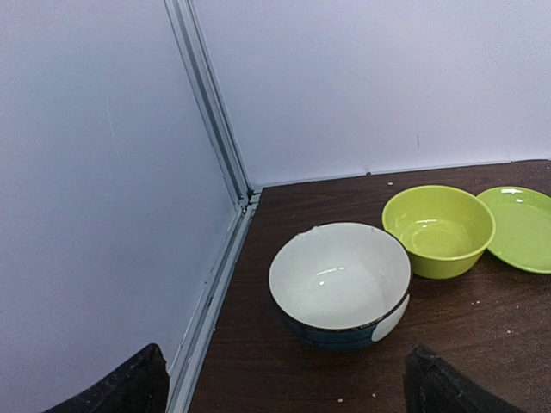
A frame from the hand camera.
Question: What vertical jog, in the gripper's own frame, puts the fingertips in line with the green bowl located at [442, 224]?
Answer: The gripper should go 4.1 cm down.

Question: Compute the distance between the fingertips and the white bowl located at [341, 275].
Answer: Around 17.2 cm, I'd say.

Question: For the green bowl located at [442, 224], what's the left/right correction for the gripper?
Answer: Estimate: 17.5 cm right.

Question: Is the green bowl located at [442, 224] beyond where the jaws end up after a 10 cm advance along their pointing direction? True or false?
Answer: true

